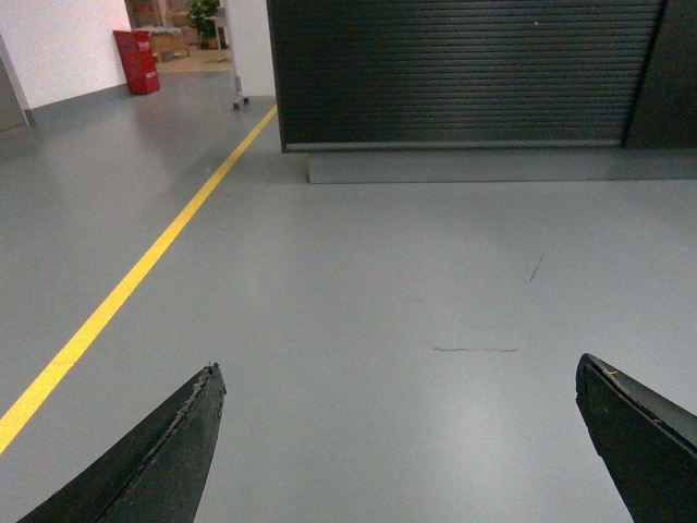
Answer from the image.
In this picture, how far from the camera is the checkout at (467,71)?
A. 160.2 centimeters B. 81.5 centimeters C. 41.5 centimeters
A
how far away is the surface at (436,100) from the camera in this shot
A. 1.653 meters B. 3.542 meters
A
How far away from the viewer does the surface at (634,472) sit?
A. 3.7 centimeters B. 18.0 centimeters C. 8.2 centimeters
C
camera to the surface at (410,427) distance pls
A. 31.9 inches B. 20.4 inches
A
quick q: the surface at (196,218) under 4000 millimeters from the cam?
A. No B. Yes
B
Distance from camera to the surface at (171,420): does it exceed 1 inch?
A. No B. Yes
B
